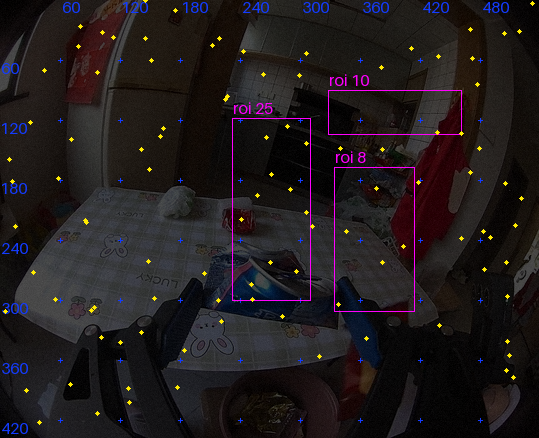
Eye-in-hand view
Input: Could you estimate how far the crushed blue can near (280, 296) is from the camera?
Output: ~8.6 cm
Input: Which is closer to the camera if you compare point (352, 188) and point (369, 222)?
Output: point (369, 222)
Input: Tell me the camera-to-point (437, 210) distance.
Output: ~85.8 cm
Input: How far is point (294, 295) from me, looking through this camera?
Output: ~8.5 cm
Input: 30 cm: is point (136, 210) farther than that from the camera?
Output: yes
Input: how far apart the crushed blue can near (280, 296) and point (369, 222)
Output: ~173.0 cm
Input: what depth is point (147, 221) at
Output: ~52.6 cm
